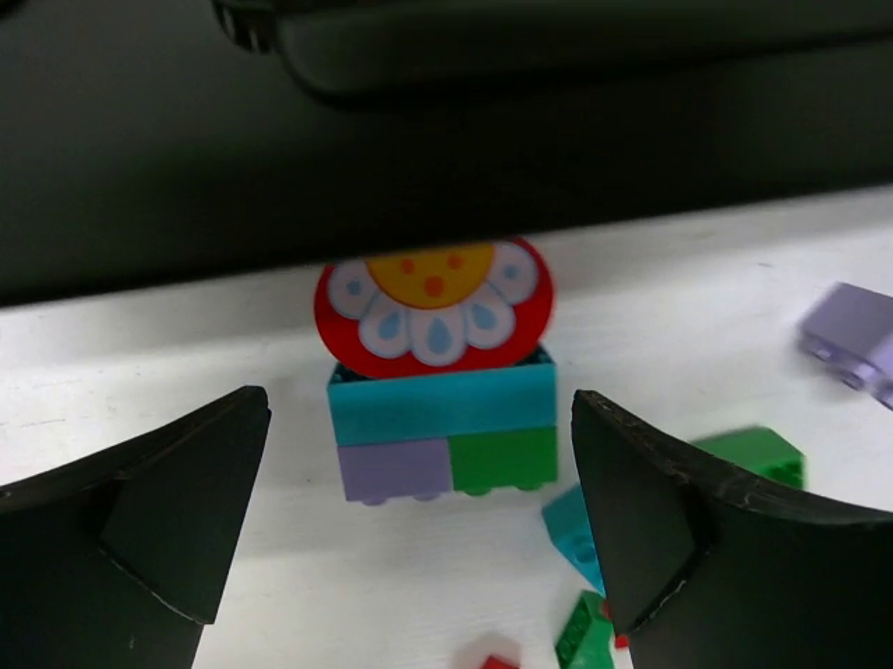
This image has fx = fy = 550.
Which word wrongly describes where the green brick @ (519, 459) is relative to the lilac brick @ (380, 473), left or right?
[a] right
[b] left
[b]
In a pixel editor, which arrow, right or left, would you hold to drag a marker placed on the green brick @ (519, 459) over to the lilac brick @ (380, 473)?
[a] left
[b] right
[a]
